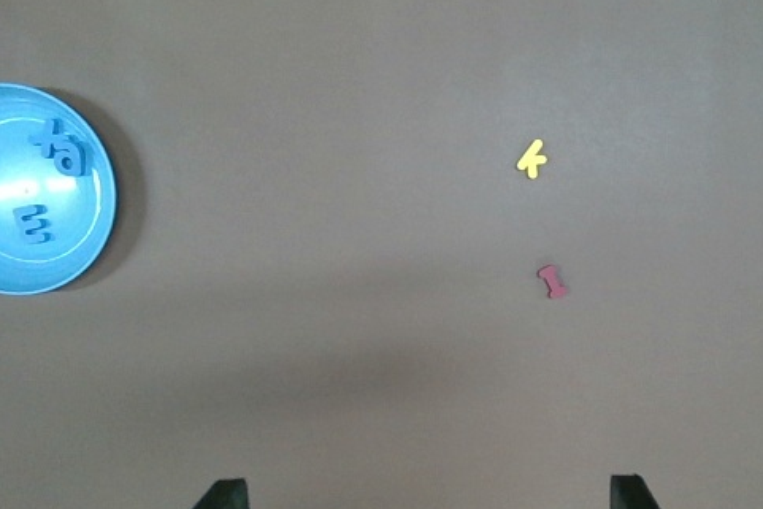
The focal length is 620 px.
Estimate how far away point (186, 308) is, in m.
0.609
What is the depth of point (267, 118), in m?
0.587
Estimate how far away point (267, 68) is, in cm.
58.1
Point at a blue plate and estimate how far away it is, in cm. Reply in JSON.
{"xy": [35, 168], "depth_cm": 58.9}
